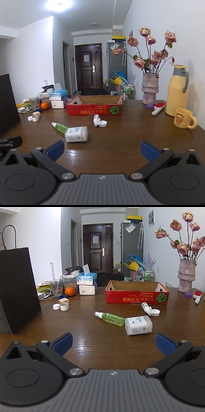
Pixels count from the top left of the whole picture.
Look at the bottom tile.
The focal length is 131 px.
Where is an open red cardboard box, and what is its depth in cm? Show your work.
Position in the image: (137, 296)
Edges: (105, 292), (169, 293)
Size in the image = sqrt((169 - 105)**2 + (293 - 292)**2) = 64 px
Physical size ~ 33.5 cm
Distance = focal length * physical size / size in the image = 131 * 33.5 / 64 = 68.6 cm
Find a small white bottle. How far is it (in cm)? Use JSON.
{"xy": [146, 308], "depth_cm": 57.3}
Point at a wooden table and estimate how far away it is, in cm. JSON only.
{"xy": [98, 342], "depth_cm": 39.6}
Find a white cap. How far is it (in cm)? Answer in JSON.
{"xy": [156, 312], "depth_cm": 55.0}
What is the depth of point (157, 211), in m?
1.85
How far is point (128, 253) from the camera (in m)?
3.28
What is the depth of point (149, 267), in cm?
272.3
